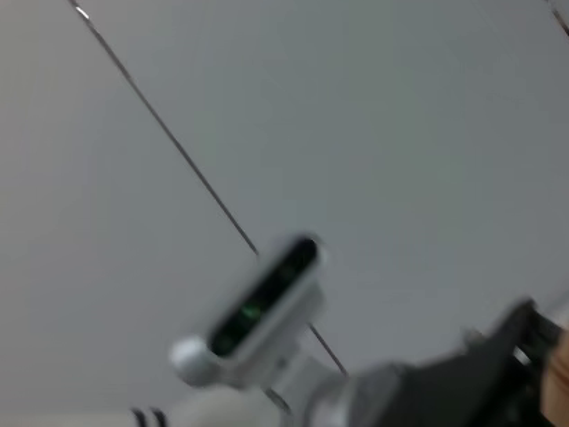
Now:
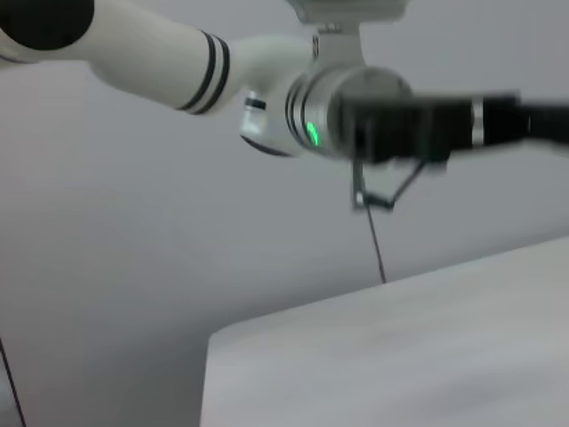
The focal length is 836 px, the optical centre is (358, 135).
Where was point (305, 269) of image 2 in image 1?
out of view
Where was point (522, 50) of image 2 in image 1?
[448, 186]
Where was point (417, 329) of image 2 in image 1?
out of view
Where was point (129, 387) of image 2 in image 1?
out of view
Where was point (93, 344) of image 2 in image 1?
out of view
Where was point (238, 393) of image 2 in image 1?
out of view
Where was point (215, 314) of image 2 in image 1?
out of view
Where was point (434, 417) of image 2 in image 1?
out of view
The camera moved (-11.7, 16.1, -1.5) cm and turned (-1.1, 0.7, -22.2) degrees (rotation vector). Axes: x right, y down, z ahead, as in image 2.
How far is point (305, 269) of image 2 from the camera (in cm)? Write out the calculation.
In image 1: out of view, so can't triangulate
Estimated depth ≈ 89.2 cm
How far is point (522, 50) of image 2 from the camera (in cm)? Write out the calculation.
In image 1: (448, 186)
Lens distortion: small
Corrected for the turn = (448, 186) rotated by (1.1, -0.7, 22.2) degrees = (415, 198)
Shift in y = 198 − 50 = 148 px
Pixels from centre = 198 − 135 = 63 px
Depth = (focal length × move down − pixels from centre × move ahead) / shift = (836 × 16.1 − 63 × (-1.5)) / 148 = (13459.6 − (-94.5)) / 148 = 13554.1 / 148 = 91.6 cm
